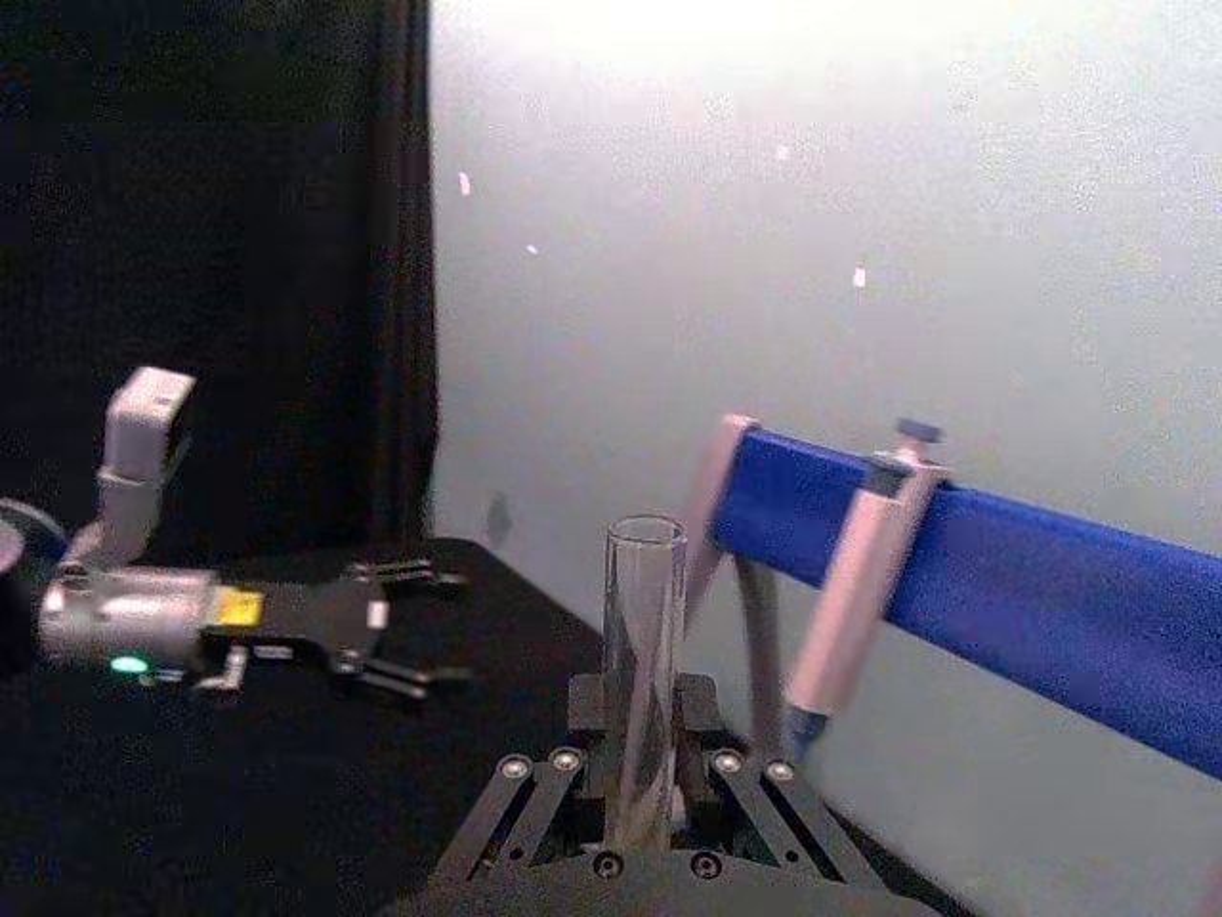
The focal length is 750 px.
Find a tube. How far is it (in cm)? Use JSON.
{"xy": [646, 545], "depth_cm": 13.9}
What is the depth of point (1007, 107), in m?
0.398
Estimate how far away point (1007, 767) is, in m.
0.421
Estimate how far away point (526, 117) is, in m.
0.812
